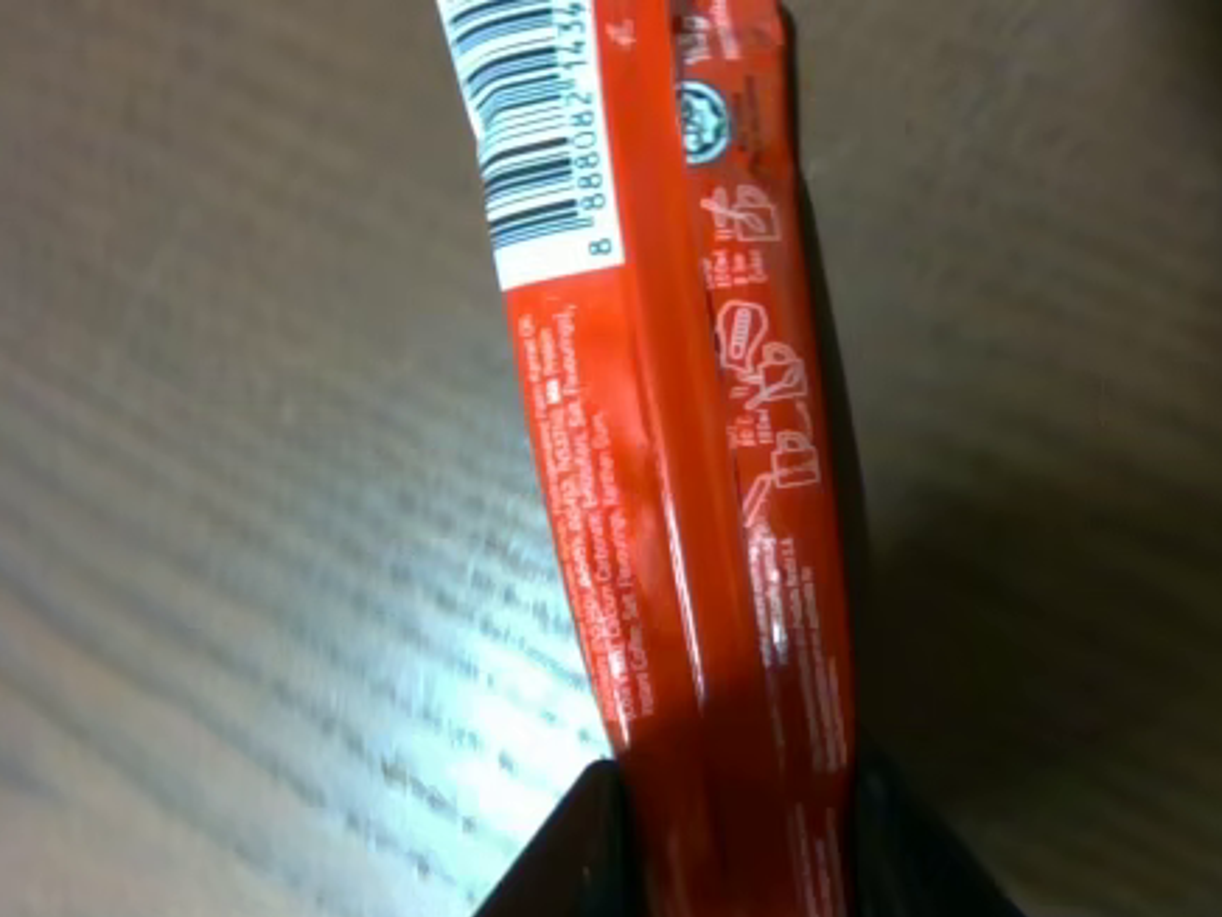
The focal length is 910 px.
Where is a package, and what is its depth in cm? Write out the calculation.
Position in the image: (623, 88)
Edge pixels: (552, 513), (830, 483)
Apparent size = √((830 - 552)² + (513 - 483)²) = 280 px
Physical size ≈ 2.7 cm
Distance = focal length · physical size / apparent size = 910 · 2.7 / 280 = 8.8 cm
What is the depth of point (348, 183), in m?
0.10
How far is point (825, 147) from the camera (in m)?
0.09
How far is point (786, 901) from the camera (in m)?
0.09
